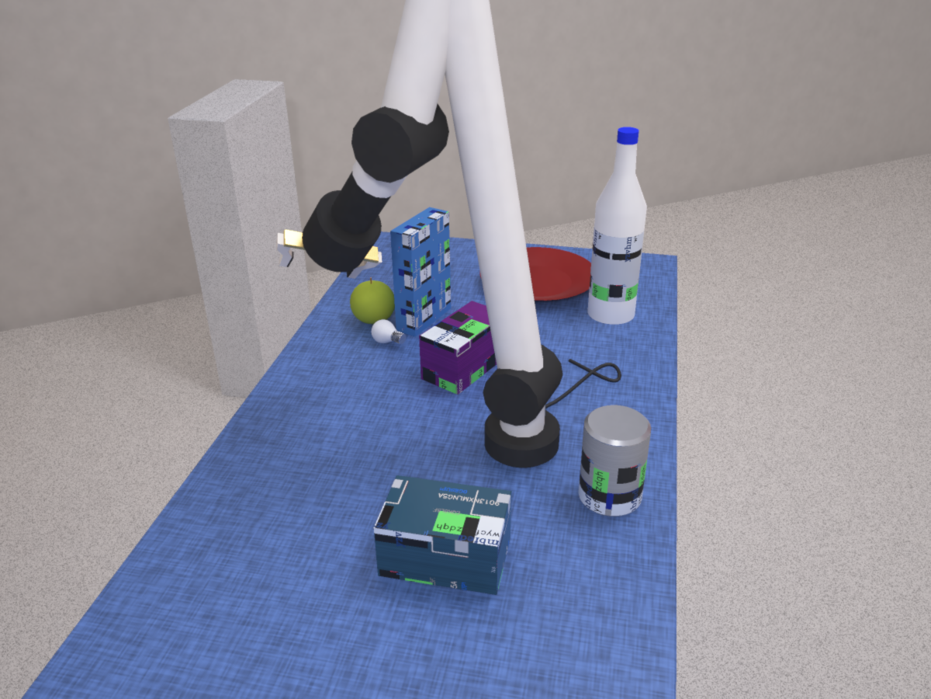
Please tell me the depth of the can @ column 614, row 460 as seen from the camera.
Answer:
Roughly 0.92 m.
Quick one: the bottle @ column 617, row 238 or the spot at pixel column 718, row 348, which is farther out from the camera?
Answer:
The spot at pixel column 718, row 348.
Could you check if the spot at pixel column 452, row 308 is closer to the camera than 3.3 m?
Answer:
Yes.
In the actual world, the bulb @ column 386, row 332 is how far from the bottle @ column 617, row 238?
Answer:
Roughly 0.38 m.
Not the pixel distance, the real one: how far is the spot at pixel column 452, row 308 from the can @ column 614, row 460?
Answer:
Roughly 0.54 m.
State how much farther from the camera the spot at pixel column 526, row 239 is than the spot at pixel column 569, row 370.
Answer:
Roughly 2.61 m.
